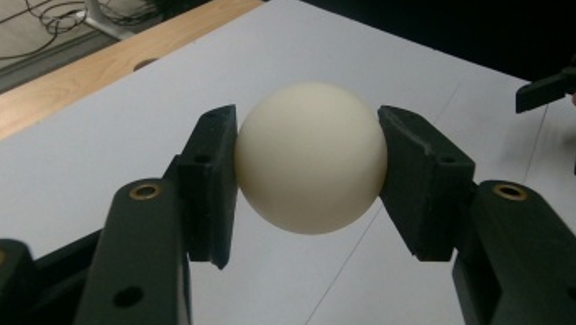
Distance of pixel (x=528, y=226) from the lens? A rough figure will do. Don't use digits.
sixty-six millimetres
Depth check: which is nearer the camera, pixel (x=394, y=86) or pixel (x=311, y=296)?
pixel (x=311, y=296)
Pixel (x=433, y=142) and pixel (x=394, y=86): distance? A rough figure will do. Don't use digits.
three hundred forty-four millimetres
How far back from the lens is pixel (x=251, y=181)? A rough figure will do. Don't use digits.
one hundred millimetres
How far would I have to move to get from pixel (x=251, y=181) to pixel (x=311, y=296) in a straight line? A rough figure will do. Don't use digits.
one hundred fifty-six millimetres
